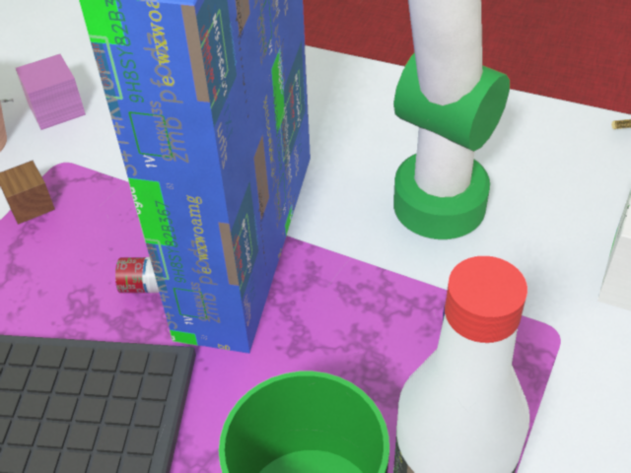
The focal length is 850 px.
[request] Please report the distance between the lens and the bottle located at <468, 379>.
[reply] Approx. 13.7 inches
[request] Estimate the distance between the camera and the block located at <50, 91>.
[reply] Approx. 28.7 inches
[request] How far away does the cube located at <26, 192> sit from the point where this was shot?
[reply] Approx. 25.8 inches
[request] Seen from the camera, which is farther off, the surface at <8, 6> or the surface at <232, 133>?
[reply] The surface at <8, 6>
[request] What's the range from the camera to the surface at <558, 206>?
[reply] Approx. 26.3 inches
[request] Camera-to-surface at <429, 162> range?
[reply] Approx. 24.1 inches
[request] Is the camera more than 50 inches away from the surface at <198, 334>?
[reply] No
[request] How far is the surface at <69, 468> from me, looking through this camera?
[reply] Approx. 20.2 inches
